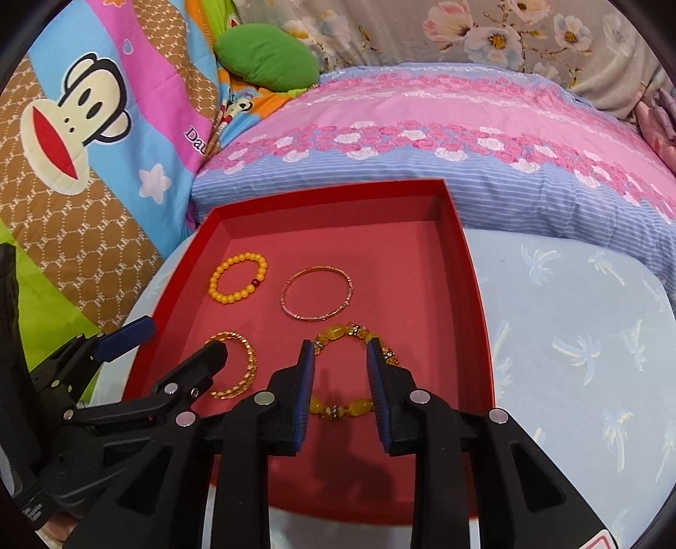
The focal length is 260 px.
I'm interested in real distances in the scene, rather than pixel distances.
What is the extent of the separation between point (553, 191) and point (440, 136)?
16.5 centimetres

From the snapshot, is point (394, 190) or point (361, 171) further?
point (361, 171)

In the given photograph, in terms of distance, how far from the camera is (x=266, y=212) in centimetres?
25.8

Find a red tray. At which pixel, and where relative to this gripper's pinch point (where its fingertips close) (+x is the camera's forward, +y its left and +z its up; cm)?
(473, 296), offset (0.7, -7.6, 3.0)

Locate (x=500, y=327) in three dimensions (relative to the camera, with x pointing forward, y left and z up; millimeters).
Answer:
(162, -116, -31)

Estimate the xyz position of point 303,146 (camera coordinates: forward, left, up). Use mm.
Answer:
(330, 51, 193)

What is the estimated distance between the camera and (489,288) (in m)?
0.184

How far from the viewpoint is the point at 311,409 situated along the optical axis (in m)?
0.155

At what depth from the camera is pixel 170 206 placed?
12.66 inches

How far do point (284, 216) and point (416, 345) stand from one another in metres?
0.180

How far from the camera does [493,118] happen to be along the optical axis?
32.1 centimetres

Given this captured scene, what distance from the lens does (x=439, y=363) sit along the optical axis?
6.30 inches

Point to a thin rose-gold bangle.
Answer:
(317, 294)

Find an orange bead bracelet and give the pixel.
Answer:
(239, 283)

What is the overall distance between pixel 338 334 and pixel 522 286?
0.154 metres

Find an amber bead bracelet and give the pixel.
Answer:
(342, 408)

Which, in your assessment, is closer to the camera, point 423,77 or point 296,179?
point 296,179

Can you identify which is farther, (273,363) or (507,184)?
(507,184)

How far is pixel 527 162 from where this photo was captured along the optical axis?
225mm

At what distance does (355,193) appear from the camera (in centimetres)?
22.9

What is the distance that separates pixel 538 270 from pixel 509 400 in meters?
0.118

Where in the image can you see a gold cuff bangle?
[252, 364]
